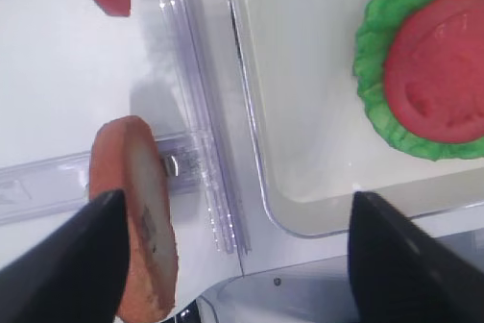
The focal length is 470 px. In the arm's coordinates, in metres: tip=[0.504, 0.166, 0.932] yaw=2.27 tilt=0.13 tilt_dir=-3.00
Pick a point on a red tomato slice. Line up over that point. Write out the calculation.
Red tomato slice: pixel (462, 60)
Spot straight below the gripper: (216, 82)
Error right in the image ≈ 0.124 m
Error up in the image ≈ 0.016 m
Image right, in the arm's axes = (cos(yaw), sin(yaw)) = (cos(2.27), sin(2.27)) = (-0.644, 0.765)
Image up, in the arm's axes = (-sin(yaw), cos(yaw)) = (-0.765, -0.644)
Move = error right * image right + error up * image up = 0.124 * (-0.644, 0.765) + 0.016 * (-0.765, -0.644) = (-0.092, 0.085) m
New position = tip + move = (0.504, 0.166) + (-0.092, 0.085) = (0.412, 0.251) m
Distance to move = sqrt((-0.092)^2 + 0.085^2) = 0.125 m
Lined up before moving (within 0.02 m)? 0.125 >= 0.02, so no
